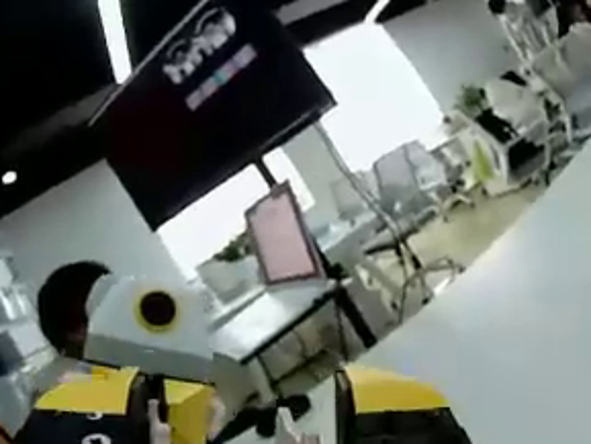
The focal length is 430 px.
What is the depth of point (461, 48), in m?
5.616
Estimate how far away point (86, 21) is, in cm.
306.0
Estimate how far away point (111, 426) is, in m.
0.073
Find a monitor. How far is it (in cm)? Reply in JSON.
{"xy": [279, 234], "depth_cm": 102.3}
